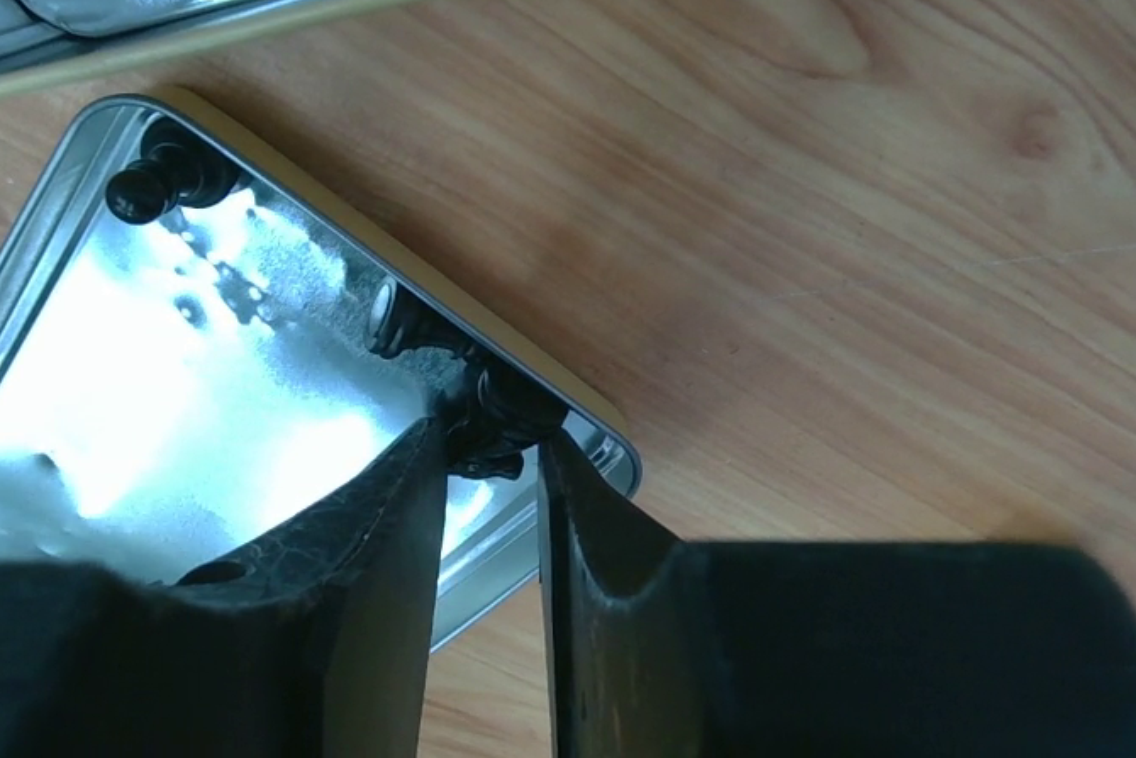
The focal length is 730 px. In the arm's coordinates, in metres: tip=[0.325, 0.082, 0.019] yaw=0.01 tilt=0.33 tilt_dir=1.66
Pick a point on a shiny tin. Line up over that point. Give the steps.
Shiny tin: pixel (180, 402)
Spot straight below the gripper: (489, 435)
Offset right in the image ≈ -0.067 m
Offset up in the image ≈ 0.003 m
Image right, in the arm's axes = (cos(yaw), sin(yaw)) = (cos(0.01), sin(0.01)) = (1.000, 0.010)
Image up, in the arm's axes = (-sin(yaw), cos(yaw)) = (-0.010, 1.000)
Move = offset right * image right + offset up * image up = -0.067 * (1.000, 0.010) + 0.003 * (-0.010, 1.000) = (-0.067, 0.002) m
Target = tip + move = (0.325, 0.082) + (-0.067, 0.002) = (0.258, 0.084) m
Length of the move = sqrt((-0.067)^2 + 0.002^2) = 0.067 m
Lined up to begin with (within 0.02 m)? 0.067 >= 0.02, so no
